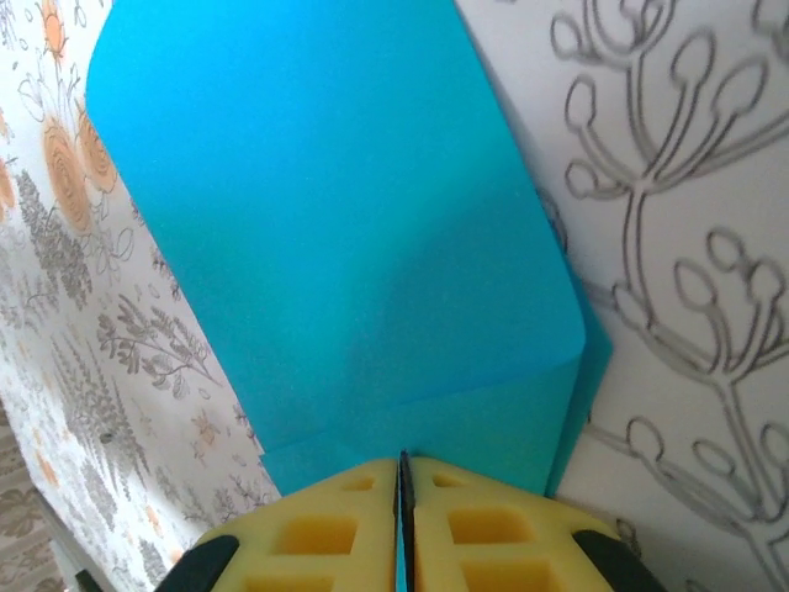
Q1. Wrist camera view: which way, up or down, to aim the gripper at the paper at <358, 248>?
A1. Up.

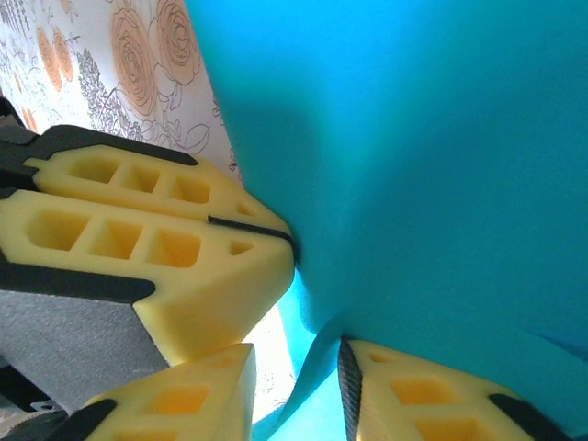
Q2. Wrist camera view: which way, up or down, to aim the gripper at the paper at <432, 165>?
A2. Up.

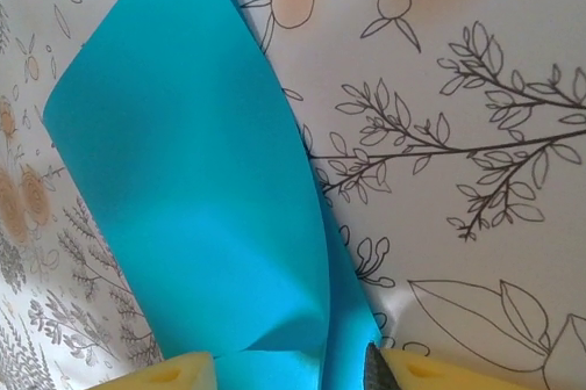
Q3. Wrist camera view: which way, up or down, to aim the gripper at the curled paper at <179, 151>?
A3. Up.

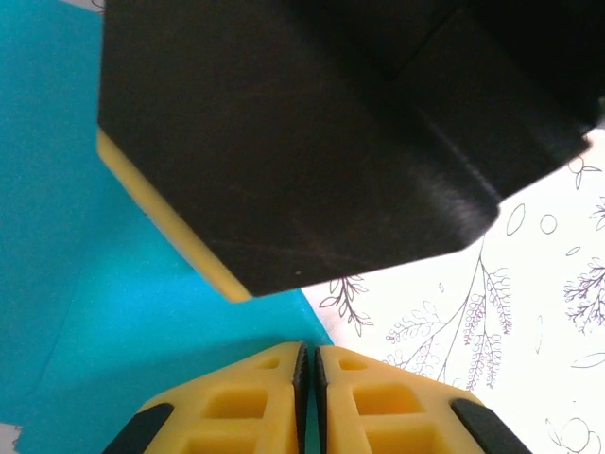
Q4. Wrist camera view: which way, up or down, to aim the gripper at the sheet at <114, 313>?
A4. Up.

